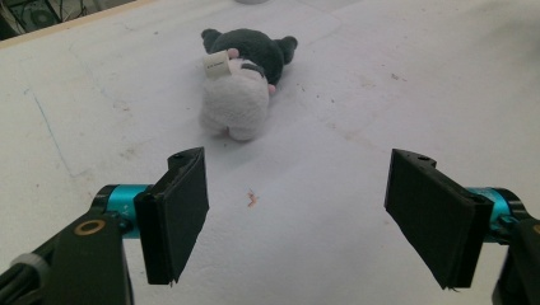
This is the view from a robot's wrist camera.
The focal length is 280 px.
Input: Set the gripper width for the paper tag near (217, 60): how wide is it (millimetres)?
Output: 16 mm.
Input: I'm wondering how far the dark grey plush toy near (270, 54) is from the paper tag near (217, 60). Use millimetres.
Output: 55 mm.
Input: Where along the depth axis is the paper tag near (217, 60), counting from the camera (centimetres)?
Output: 18.5 cm.
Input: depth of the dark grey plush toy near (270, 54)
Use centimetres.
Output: 22.2 cm.
